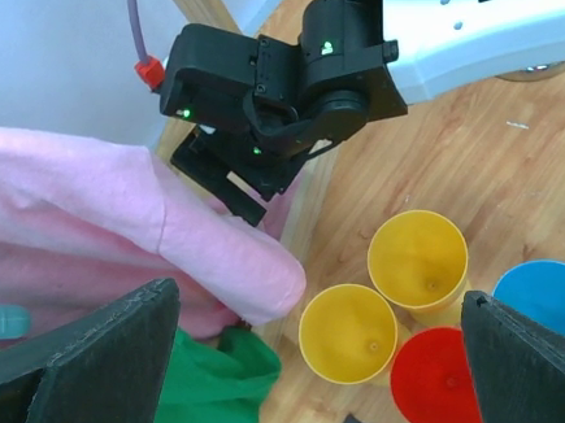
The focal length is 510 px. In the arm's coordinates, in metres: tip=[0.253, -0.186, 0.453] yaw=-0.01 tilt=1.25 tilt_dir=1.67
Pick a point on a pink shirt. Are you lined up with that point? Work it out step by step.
Pink shirt: pixel (48, 223)
Where the gripper would land if it went straight down: (441, 384)
Error right in the image ≈ -0.185 m
Error up in the image ≈ 0.066 m
Image right, in the arm's axes = (cos(yaw), sin(yaw)) = (cos(-0.01), sin(-0.01)) = (1.000, -0.010)
Image up, in the arm's axes = (-sin(yaw), cos(yaw)) = (0.010, 1.000)
Move = error right × image right + error up × image up = -0.185 × (1.000, -0.010) + 0.066 × (0.010, 1.000) = (-0.184, 0.068) m
Target = tip + move = (0.253, -0.186) + (-0.184, 0.068) = (0.069, -0.118) m
Length of the move = √((-0.184)² + 0.068²) = 0.196 m
Lined up (within 0.02 m)? 0.196 ≥ 0.02, so no
